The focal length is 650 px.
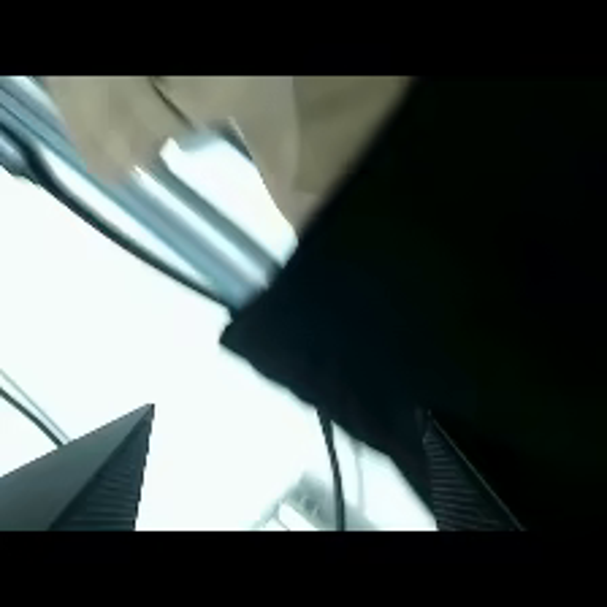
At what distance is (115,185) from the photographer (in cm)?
26.9

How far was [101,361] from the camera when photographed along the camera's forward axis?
1.032ft

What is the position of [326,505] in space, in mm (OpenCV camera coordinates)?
(20, 86, 294)

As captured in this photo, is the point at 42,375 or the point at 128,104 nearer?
the point at 128,104

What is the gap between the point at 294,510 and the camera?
303mm

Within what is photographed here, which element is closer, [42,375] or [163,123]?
[163,123]

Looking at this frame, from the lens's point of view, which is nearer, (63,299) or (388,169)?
(388,169)

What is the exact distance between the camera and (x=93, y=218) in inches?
11.02

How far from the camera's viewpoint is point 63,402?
336mm

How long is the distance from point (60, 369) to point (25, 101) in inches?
5.13

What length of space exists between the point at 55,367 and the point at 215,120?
0.178 metres

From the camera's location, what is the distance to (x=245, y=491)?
0.311 m

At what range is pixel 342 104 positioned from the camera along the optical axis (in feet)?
0.614

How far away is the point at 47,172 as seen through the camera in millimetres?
278

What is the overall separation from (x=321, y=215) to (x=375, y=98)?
0.153ft

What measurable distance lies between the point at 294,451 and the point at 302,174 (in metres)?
0.133

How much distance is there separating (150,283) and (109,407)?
0.078 meters

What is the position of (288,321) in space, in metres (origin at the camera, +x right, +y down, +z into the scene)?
(0.002, 0.003, 0.260)

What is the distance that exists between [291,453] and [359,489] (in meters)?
0.033

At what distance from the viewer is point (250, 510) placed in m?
0.314

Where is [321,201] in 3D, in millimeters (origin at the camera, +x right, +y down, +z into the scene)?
(13, -37, 215)
